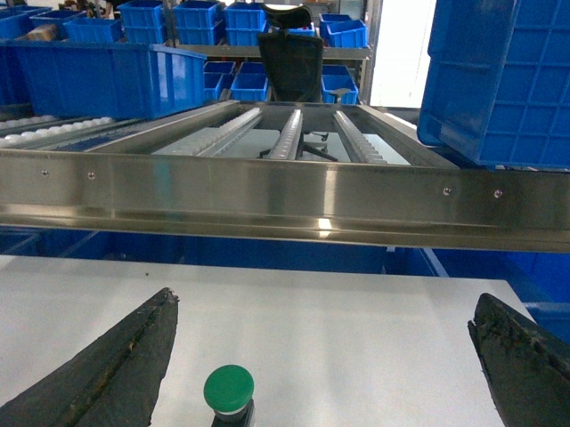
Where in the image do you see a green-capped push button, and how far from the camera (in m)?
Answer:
column 229, row 391, 0.265 m
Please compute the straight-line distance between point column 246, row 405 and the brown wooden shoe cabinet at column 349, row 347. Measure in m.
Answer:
no brown wooden shoe cabinet in this image
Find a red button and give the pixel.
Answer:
no red button in view
